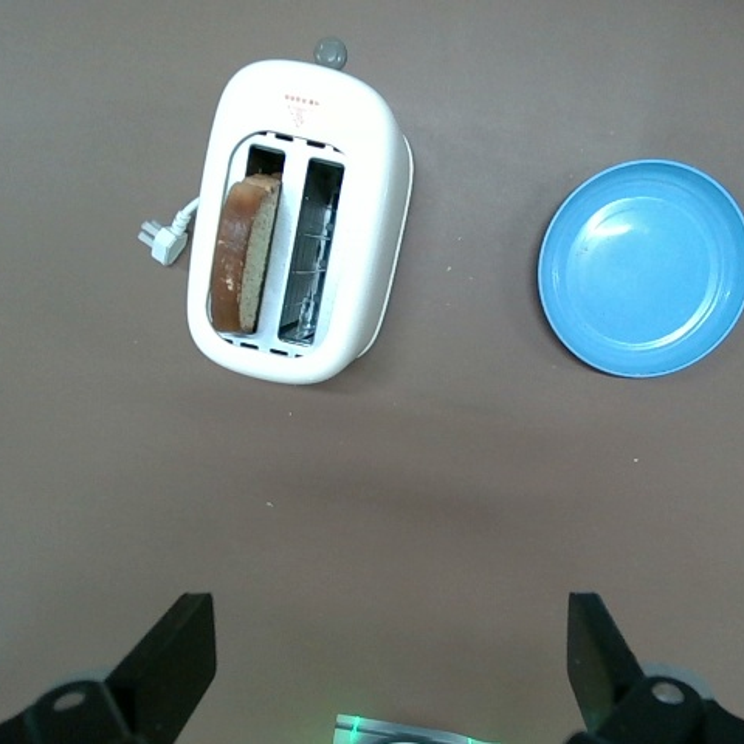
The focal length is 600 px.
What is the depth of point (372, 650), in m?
0.65
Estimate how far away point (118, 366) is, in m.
0.60
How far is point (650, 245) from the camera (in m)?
0.56
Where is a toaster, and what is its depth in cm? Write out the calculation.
Location: (296, 123)
Opposite edges: (270, 380), (327, 68)
Apparent size = √((327 - 270)² + (380 - 68)²) = 317 px
Physical size ≈ 21.7 cm
Depth = focal length · physical size / apparent size = 600 · 21.7 / 317 = 41.1 cm
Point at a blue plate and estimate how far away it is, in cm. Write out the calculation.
Location: (645, 275)
Opposite edges: (645, 161), (645, 375)
Apparent size = 375 - 161 = 214 px
Physical size ≈ 19.5 cm
Depth = focal length · physical size / apparent size = 600 · 19.5 / 214 = 54.7 cm
